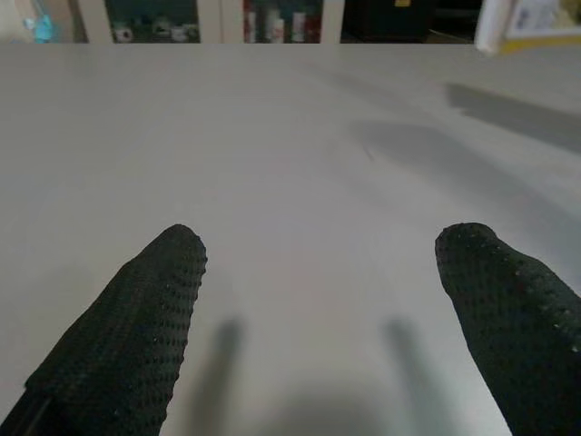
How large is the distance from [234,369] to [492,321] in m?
0.112

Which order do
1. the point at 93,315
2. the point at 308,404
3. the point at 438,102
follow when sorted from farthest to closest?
the point at 438,102 > the point at 308,404 > the point at 93,315

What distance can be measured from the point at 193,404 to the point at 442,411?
0.098 metres

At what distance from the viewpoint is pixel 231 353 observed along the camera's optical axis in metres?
0.161

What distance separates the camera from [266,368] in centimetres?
15.6

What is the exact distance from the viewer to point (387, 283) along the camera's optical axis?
0.196 m

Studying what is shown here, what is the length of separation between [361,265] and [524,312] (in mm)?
140

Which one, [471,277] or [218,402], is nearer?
[471,277]

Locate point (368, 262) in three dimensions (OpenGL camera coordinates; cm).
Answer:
(4.1, -2.4, -20.8)

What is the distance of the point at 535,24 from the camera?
0.298 meters

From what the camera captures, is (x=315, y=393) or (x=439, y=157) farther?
(x=439, y=157)

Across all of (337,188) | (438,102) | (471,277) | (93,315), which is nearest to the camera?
(93,315)

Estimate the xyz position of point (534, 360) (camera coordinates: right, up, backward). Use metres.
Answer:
(0.042, -0.025, -0.064)

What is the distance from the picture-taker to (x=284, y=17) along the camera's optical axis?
3.653ft

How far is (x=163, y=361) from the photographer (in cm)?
7.1

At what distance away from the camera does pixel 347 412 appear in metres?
0.142

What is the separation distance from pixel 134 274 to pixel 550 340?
7.6 centimetres

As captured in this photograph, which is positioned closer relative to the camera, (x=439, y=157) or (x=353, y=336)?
(x=353, y=336)

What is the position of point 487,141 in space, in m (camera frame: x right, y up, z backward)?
(0.194, 0.080, -0.367)

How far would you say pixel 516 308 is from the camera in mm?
69

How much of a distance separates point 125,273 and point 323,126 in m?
0.326

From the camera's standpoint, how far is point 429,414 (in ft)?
0.467

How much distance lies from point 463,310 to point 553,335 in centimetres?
2.8
